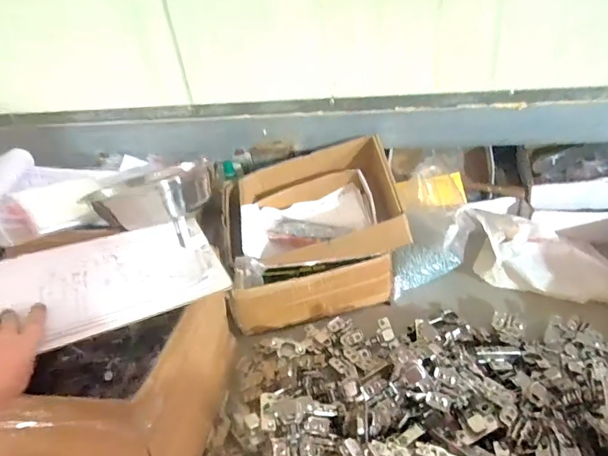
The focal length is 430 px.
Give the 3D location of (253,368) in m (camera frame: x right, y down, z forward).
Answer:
(-0.087, 0.241, 0.734)

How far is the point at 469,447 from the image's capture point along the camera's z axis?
0.54 metres

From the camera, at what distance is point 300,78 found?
0.84 meters

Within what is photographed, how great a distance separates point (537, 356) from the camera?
673 mm

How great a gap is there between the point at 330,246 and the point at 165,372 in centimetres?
35.8

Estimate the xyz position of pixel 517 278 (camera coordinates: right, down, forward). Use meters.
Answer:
(0.422, 0.100, 0.835)

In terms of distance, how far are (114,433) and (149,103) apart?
69.1cm

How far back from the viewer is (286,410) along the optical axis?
591 mm

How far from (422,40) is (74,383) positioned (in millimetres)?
769

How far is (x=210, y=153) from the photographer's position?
947 millimetres

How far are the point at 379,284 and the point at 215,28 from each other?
58.4cm

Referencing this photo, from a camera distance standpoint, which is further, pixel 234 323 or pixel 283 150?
pixel 283 150

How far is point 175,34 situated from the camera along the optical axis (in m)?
0.83

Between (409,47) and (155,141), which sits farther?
(155,141)

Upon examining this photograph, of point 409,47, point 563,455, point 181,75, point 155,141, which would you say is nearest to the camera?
point 563,455

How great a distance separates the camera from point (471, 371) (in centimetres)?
62.2

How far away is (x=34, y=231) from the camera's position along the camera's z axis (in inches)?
29.25

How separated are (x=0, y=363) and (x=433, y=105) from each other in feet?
2.50

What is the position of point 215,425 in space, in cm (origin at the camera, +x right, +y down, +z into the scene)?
(-13.4, 29.8, 64.5)

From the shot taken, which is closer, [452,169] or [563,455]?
[563,455]

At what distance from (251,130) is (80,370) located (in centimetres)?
55.7

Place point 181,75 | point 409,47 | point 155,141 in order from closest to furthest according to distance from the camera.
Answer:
point 409,47
point 181,75
point 155,141

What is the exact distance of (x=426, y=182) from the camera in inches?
36.89
